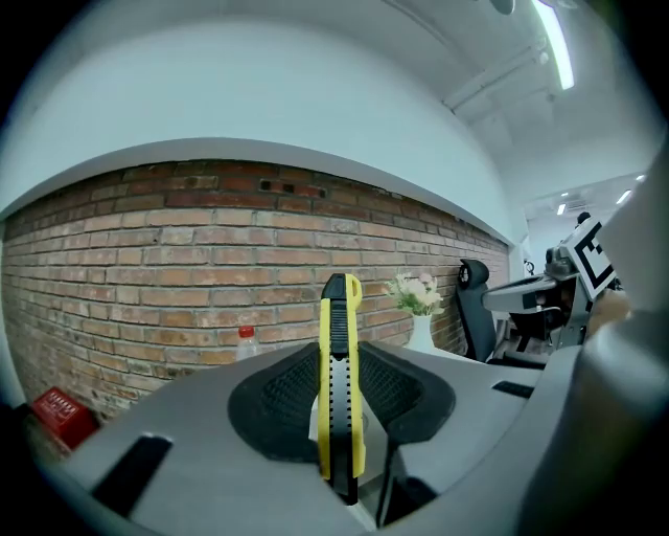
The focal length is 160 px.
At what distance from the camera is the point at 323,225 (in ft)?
1.684

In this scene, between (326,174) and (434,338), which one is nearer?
(326,174)

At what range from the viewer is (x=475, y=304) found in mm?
717

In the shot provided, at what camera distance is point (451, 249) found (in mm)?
835

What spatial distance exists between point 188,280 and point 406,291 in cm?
60.0

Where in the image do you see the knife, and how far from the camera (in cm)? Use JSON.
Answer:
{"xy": [340, 387], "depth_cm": 9.8}

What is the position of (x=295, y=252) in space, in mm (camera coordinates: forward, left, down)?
(470, 122, -46)

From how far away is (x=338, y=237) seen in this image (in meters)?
0.532

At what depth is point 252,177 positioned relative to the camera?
1.396 ft

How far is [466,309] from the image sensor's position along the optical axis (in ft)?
2.163

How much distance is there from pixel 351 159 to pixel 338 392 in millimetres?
520

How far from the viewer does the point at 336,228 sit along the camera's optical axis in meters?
0.531

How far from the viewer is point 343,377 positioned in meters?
0.101

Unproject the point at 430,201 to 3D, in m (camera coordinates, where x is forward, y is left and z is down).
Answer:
(0.662, -0.454, -0.320)

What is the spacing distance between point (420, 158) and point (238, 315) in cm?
89.6

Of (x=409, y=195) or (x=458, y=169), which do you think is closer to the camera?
(x=409, y=195)

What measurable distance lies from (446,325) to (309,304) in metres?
0.811
